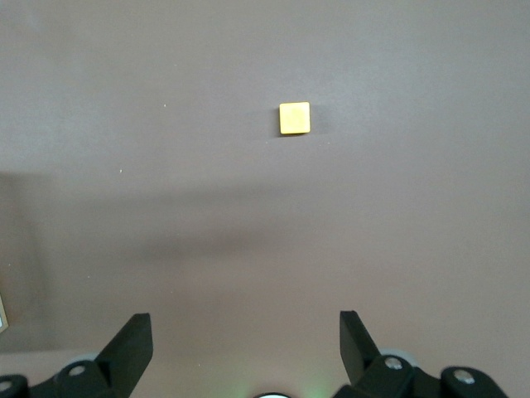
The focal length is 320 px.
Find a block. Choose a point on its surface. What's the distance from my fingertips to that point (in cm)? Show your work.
Where the fingertips would meet: at (245, 317), depth ≈ 16.4 cm
Block: at (296, 118), depth ≈ 56.3 cm
Forward = object depth - fingertip depth = 56.3 - 16.4 = 39.9 cm
Right of the fingertips ≈ 6.2 cm
Down from the fingertips ≈ -20.3 cm
Straight-line distance = sqrt(forward^2 + right^2 + down^2) = sqrt(39.9^2 + 6.2^2 + (-20.3)^2) = 45.2 cm
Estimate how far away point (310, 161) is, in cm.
60.0
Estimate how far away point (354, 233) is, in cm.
62.2
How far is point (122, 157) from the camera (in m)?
0.615
